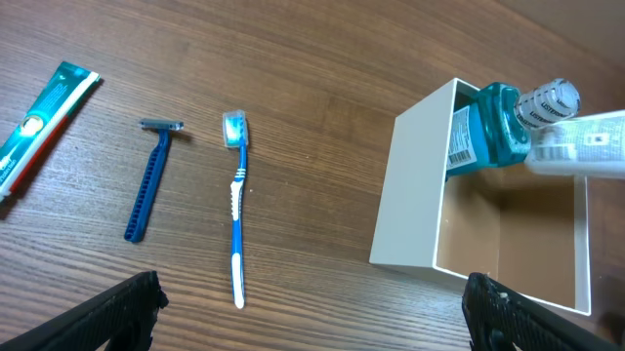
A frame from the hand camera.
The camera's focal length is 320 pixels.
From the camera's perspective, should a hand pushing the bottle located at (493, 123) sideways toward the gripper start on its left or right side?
right
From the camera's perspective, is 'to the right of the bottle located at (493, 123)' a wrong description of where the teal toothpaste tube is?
yes
